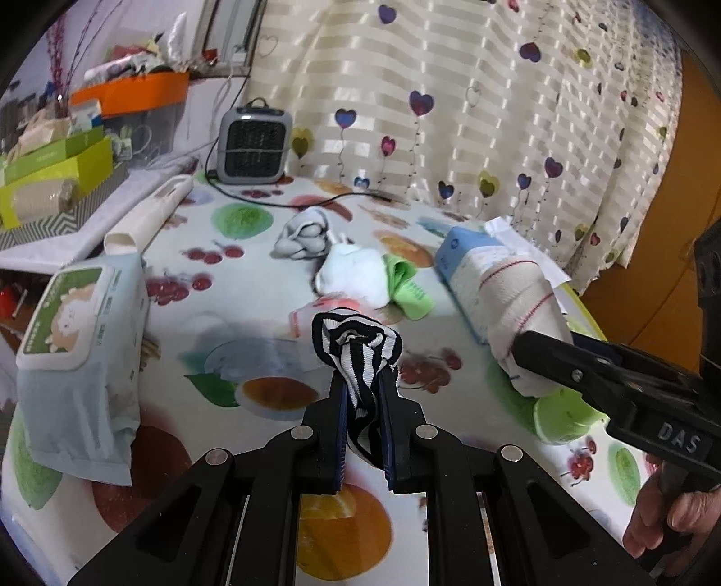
<question>Point (435, 100) closer than point (346, 485)?</question>
<answer>No.</answer>
<question>Point (464, 334) closer than point (411, 424)?</question>
<answer>No.</answer>
<question>Point (234, 412) closer than point (418, 88)?</question>
<answer>Yes.</answer>
<question>Let me check the distance from point (346, 485) to point (357, 386). In millimeters, please. Digits only.</question>
<answer>87</answer>
<question>Give me the direct distance from point (418, 88) to point (435, 100). In millimeters, please. Digits only.</question>
<answer>50</answer>
<question>What's the distance between point (234, 412) and point (411, 424)? In millimeters, please. Digits only.</question>
<answer>127</answer>
<question>How far from the camera would you say point (357, 386) is? In millimeters, please. Digits only.</question>
<answer>104</answer>
